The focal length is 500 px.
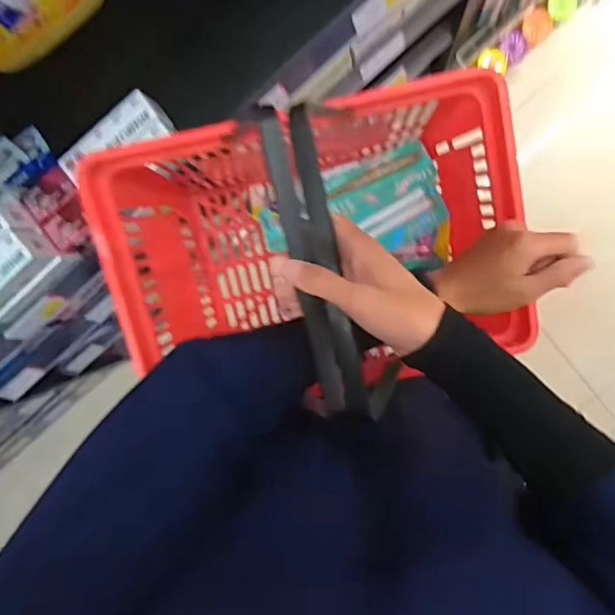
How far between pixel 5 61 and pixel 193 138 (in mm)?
338

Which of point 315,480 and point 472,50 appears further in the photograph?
point 472,50

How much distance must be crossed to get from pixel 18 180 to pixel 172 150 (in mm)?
340

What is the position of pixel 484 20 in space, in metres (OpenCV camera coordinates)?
(0.372, -0.599, 1.044)

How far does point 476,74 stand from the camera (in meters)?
0.48

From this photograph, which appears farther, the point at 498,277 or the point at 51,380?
the point at 51,380

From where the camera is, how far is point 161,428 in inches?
14.02

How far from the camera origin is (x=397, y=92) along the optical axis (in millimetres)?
495

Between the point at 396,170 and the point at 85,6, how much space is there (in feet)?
1.52

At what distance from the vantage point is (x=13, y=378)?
0.99 m

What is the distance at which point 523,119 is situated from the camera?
149.8cm

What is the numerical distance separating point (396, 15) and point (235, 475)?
758 millimetres

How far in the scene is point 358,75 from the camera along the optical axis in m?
0.87

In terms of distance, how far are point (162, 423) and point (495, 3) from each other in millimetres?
1032

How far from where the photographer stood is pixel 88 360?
1.22 m

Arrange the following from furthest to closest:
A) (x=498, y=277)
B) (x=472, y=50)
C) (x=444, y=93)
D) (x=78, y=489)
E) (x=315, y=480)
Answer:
(x=472, y=50) → (x=444, y=93) → (x=498, y=277) → (x=315, y=480) → (x=78, y=489)

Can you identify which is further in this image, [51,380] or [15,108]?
[51,380]

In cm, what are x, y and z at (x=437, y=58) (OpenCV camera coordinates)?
(27.6, -52.5, 105.6)

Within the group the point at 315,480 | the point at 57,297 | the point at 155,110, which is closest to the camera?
the point at 315,480

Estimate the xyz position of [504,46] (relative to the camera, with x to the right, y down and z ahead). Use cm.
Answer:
(44.1, -58.0, 110.4)

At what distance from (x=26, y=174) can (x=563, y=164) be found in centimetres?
165.5

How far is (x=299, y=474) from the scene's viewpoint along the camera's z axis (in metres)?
0.38

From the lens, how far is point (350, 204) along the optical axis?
2.084ft
